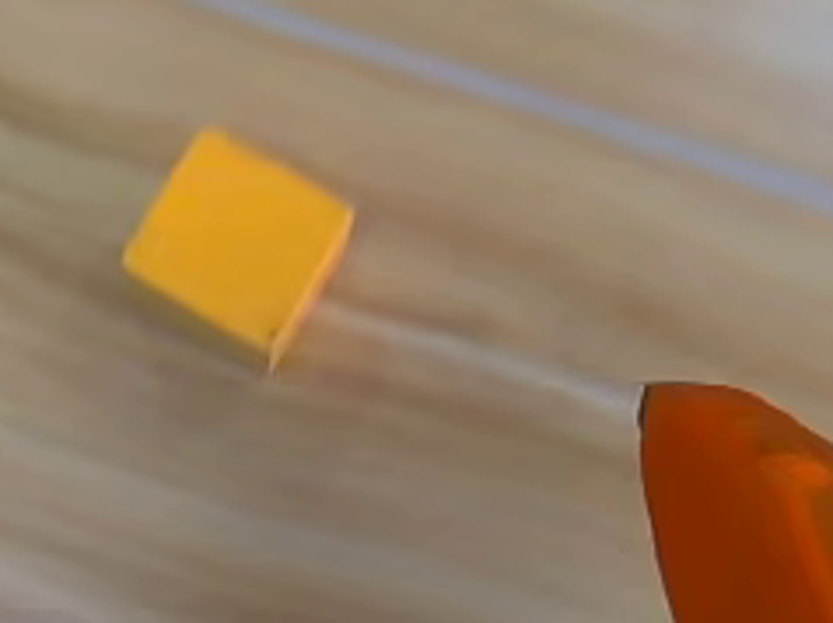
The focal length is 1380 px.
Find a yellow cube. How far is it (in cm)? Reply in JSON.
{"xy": [239, 243], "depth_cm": 30.5}
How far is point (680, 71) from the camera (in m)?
0.353
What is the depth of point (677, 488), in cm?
14.0
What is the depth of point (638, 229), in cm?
34.6
